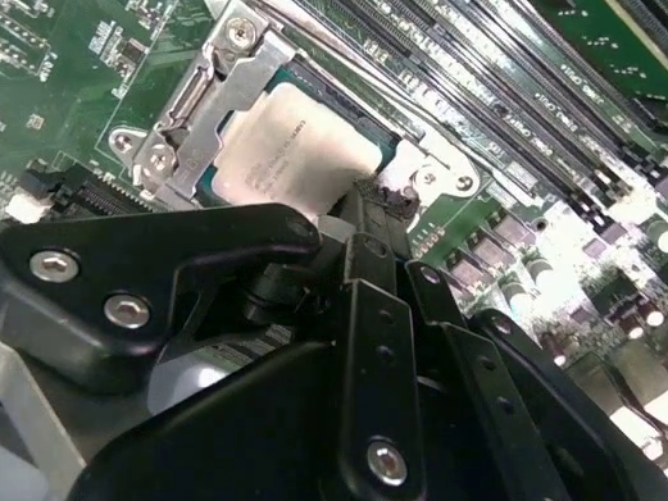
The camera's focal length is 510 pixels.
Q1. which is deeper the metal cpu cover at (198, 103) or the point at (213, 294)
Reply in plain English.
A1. The metal cpu cover at (198, 103) is further away.

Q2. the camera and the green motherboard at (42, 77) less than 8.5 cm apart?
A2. no

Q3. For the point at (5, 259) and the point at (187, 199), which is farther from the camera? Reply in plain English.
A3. It would be the point at (187, 199).

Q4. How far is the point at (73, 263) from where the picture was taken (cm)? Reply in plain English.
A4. The camera is 7 cm from the point at (73, 263).

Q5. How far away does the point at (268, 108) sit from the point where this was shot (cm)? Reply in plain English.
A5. I'd say 15 cm.

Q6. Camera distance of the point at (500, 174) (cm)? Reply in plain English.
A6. 16 cm.

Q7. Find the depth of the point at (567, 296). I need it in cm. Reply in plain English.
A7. Roughly 19 cm from the viewpoint.

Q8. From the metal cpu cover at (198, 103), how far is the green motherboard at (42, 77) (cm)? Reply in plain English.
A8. About 5 cm.

